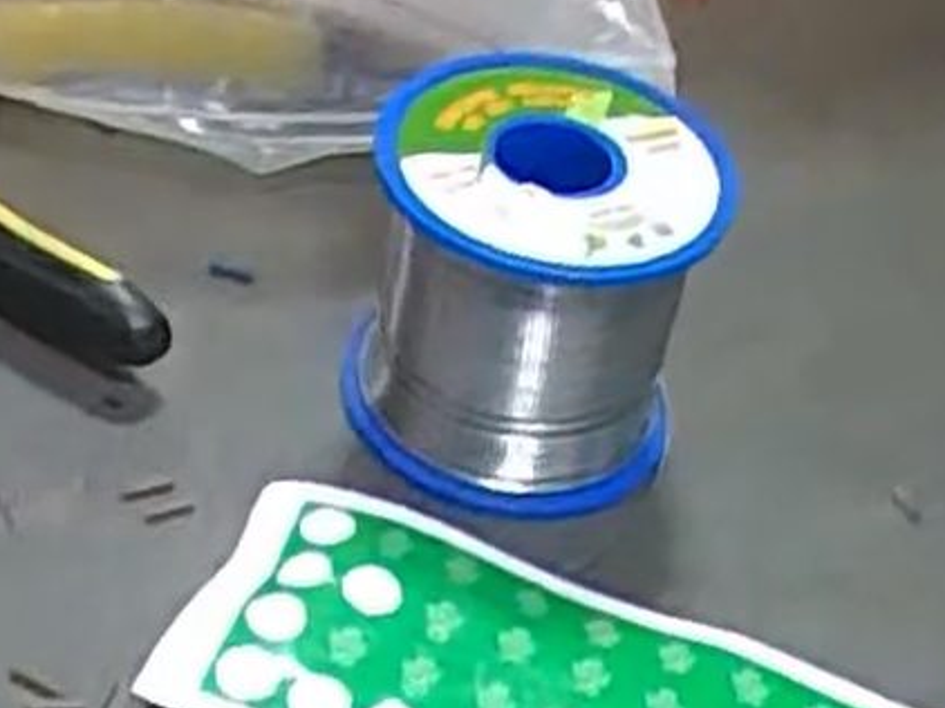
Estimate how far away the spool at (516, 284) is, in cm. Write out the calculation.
Endpoints: (540, 51), (540, 517)
Physical span ~ 9.2 cm
Apparent span = 517 - 51 = 466 px
Focal length ~ 1730 px
Distance = focal length * physical span / apparent span = 1730 * 9.2 / 466 = 34.2 cm
